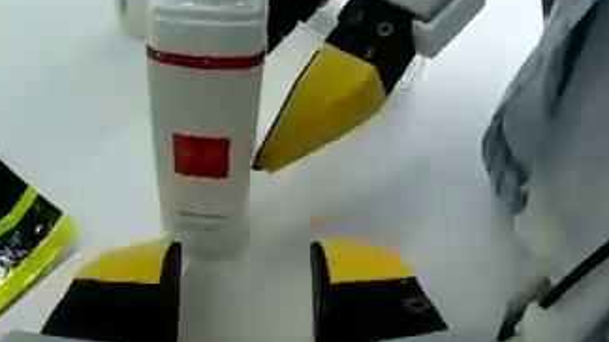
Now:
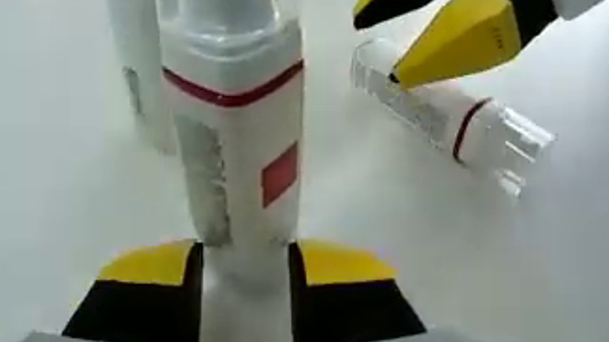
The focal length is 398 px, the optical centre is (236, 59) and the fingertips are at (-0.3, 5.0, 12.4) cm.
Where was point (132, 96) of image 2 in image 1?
[119, 0]
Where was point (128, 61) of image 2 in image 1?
out of view
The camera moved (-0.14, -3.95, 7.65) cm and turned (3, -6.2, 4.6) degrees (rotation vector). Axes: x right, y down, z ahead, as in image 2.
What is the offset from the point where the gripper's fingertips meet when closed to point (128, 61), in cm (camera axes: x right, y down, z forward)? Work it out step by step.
In image 1: out of view, so can't triangulate
Depth by eye ≈ 18.0 cm
Right of the camera = (x - centre x) · depth / focal length = (128 - 236) · 18.0 / 398 = -4.9 cm
Down from the camera = (y - centre y) · depth / focal length = (61 - 59) · 18.0 / 398 = 0.1 cm
From the fingertips = (right, down, depth) - fingertips = (-4.9, 0.1, 18.0) - (-0.3, 5.0, 12.4) = (-4.6, -4.9, 5.6) cm
If I closed now, would that point be between the fingertips? no
